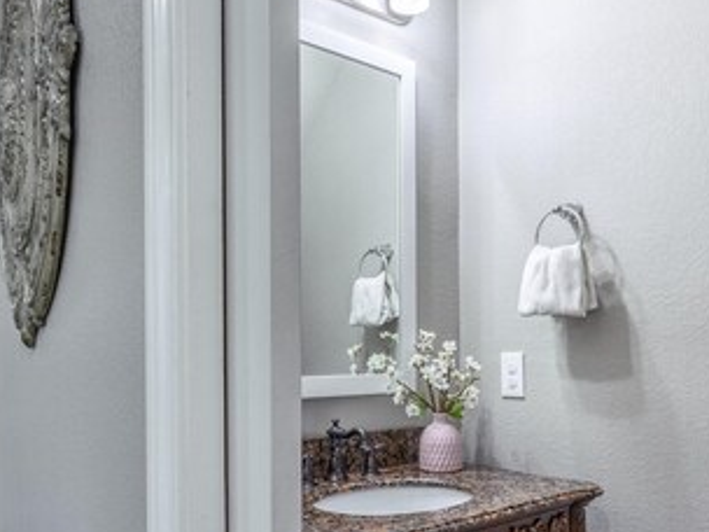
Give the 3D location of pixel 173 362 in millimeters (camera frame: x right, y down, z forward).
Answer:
(-208, 114, 814)

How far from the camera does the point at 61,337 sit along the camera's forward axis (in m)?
1.40

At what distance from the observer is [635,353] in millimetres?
1722

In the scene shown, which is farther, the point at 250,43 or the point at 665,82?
the point at 665,82

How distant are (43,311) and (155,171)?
0.79 m

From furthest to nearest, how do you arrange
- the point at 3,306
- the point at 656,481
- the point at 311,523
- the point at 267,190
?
the point at 3,306, the point at 656,481, the point at 311,523, the point at 267,190

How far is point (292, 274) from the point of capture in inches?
31.4

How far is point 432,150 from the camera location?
220 cm

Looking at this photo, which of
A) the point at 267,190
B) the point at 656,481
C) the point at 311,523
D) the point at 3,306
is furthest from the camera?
the point at 3,306

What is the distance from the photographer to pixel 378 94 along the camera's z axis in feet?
6.98

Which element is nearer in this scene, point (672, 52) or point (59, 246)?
point (59, 246)

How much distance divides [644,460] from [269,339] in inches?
50.4

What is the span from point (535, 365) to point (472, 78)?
0.91 meters

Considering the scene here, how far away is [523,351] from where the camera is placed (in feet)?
6.53

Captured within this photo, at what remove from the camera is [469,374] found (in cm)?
196

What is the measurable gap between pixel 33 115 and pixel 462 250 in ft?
4.06

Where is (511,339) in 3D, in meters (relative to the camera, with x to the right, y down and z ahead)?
(0.46, 0.22, 2.03)

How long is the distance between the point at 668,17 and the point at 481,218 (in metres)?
0.72

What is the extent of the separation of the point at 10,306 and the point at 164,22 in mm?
1328

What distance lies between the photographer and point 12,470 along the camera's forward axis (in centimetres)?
192

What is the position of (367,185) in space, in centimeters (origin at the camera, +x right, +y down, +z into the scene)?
(4, -22, 208)

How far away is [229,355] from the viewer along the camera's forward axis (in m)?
0.82

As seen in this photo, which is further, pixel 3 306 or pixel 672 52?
pixel 3 306
